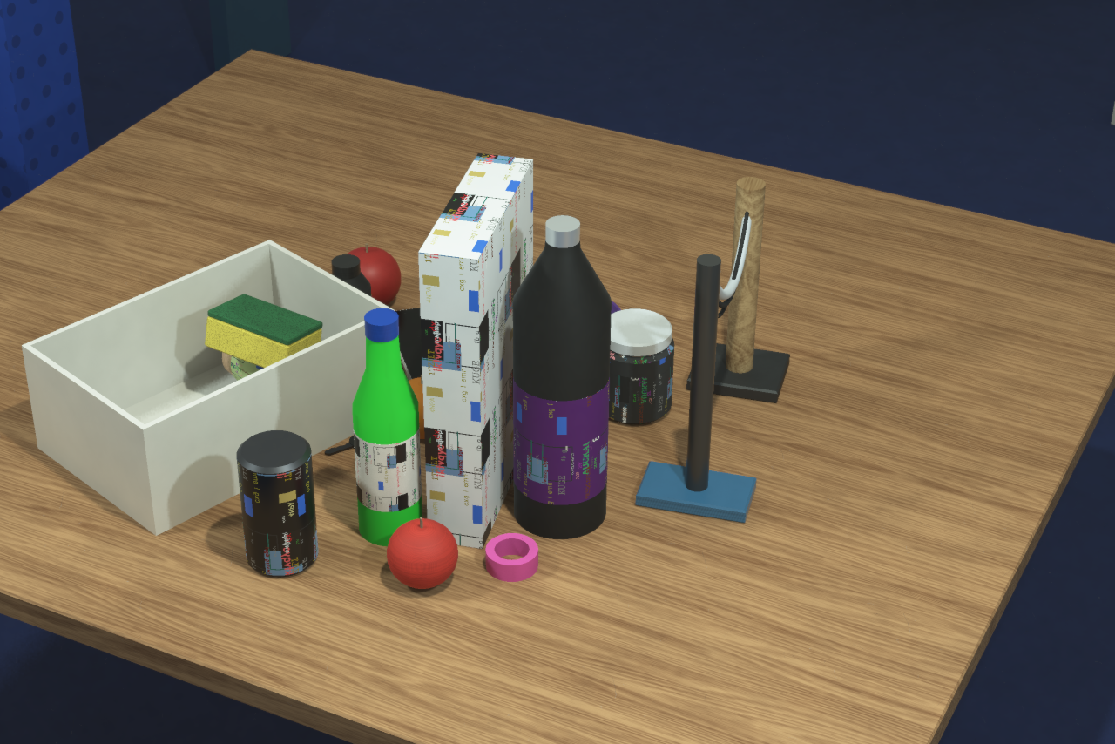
(1) Guess how far the can at (278, 503) is from the lens.
Solution: 1.80 meters
(2) How far into the scene is the box at (473, 342), counting from the camera?
Solution: 1.77 meters
(3) Calculate the distance from the box at (473, 342) to the jar at (640, 367).
Solution: 0.30 meters
(4) From the camera, how far is the jar at (640, 367)?
Solution: 2.02 meters
(5) Range to the sponge at (259, 330)?
Solution: 2.00 meters
